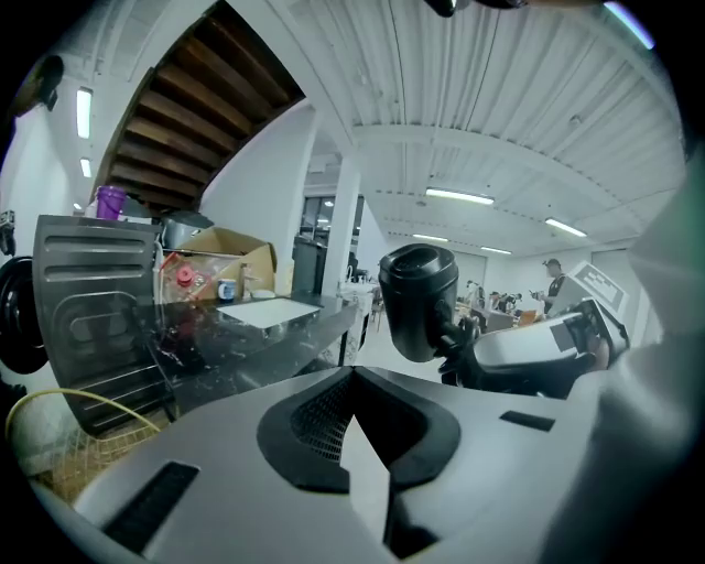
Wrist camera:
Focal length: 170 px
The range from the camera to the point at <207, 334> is 0.33 m.
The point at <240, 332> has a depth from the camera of 0.39 m.
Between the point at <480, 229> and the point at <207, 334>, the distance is 5.22 m.
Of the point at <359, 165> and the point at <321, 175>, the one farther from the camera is the point at <321, 175>.
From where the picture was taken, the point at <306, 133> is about 1.28 m away.
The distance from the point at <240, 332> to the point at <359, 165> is 2.49 m.
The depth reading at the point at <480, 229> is 3.62 m.
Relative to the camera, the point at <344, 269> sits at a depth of 2.19 m.
